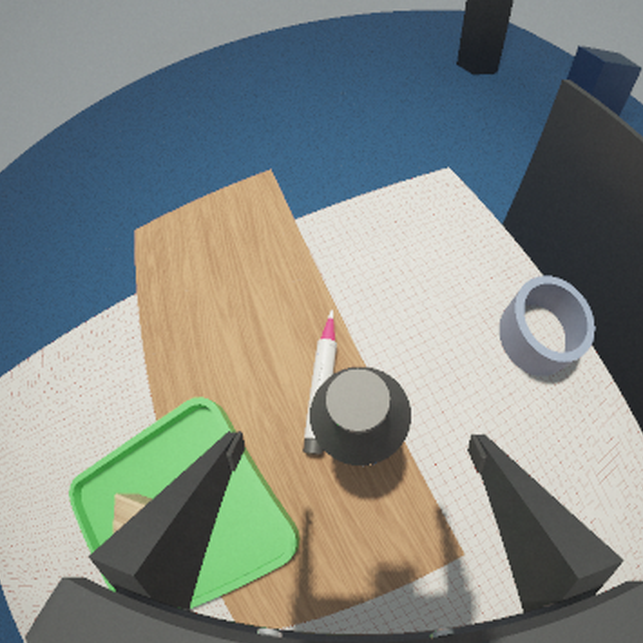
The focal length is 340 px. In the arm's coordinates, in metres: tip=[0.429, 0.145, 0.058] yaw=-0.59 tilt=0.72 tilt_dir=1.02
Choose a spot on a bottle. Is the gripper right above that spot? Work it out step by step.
Bottle: at (359, 413)
Spot straight below the gripper: (359, 450)
Gap right in the picture ≈ 0.002 m
Gap up in the picture ≈ 0.016 m
Picture right, in the arm's axes = (cos(yaw), sin(yaw)) = (cos(-0.59), sin(-0.59)) = (0.831, -0.556)
Picture up, in the arm's axes = (-sin(yaw), cos(yaw)) = (0.556, 0.831)
Move = gap right × picture right + gap up × picture up = 0.002 × (0.831, -0.556) + 0.016 × (0.556, 0.831) = (0.011, 0.012) m
Target = tip + move = (0.429, 0.145) + (0.011, 0.012) = (0.440, 0.157) m
Distance to move = √(0.011² + 0.012²) = 0.016 m
Lined up (within 0.02 m)? 0.016 < 0.02, so yes
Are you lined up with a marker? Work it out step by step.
Marker: at (321, 372)
Spot straight below the gripper: (359, 450)
Gap right in the picture ≈ -0.038 m
Gap up in the picture ≈ 0.077 m
Picture right, in the arm's axes = (cos(yaw), sin(yaw)) = (cos(-0.59), sin(-0.59)) = (0.831, -0.556)
Picture up, in the arm's axes = (-sin(yaw), cos(yaw)) = (0.556, 0.831)
Move = gap right × picture right + gap up × picture up = -0.038 × (0.831, -0.556) + 0.077 × (0.556, 0.831) = (0.011, 0.085) m
Target = tip + move = (0.429, 0.145) + (0.011, 0.085) = (0.440, 0.230) m
Distance to move = √(0.011² + 0.085²) = 0.086 m
Lined up (within 0.02 m)? 0.086 ≥ 0.02, so no
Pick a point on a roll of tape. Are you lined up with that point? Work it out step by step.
Roll of tape: at (567, 316)
Spot straight below the gripper: (359, 450)
Gap right in the picture ≈ 0.227 m
Gap up in the picture ≈ 0.133 m
Picture right, in the arm's axes = (cos(yaw), sin(yaw)) = (cos(-0.59), sin(-0.59)) = (0.831, -0.556)
Picture up, in the arm's axes = (-sin(yaw), cos(yaw)) = (0.556, 0.831)
Move = gap right × picture right + gap up × picture up = 0.227 × (0.831, -0.556) + 0.133 × (0.556, 0.831) = (0.263, -0.016) m
Target = tip + move = (0.429, 0.145) + (0.263, -0.016) = (0.692, 0.129) m
Distance to move = √(0.263² + (-0.016)²) = 0.263 m
Lined up (within 0.02 m)? 0.263 ≥ 0.02, so no
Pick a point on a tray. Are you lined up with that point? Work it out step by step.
Tray: at (160, 460)
Spot straight below the gripper: (359, 450)
Gap right in the picture ≈ -0.207 m
Gap up in the picture ≈ -0.025 m
Picture right, in the arm's axes = (cos(yaw), sin(yaw)) = (cos(-0.59), sin(-0.59)) = (0.831, -0.556)
Picture up, in the arm's axes = (-sin(yaw), cos(yaw)) = (0.556, 0.831)
Move = gap right × picture right + gap up × picture up = -0.207 × (0.831, -0.556) + (-0.025) × (0.556, 0.831) = (-0.186, 0.094) m
Target = tip + move = (0.429, 0.145) + (-0.186, 0.094) = (0.243, 0.239) m
Distance to move = √((-0.186)² + 0.094²) = 0.208 m
Lined up (within 0.02 m)? 0.208 ≥ 0.02, so no
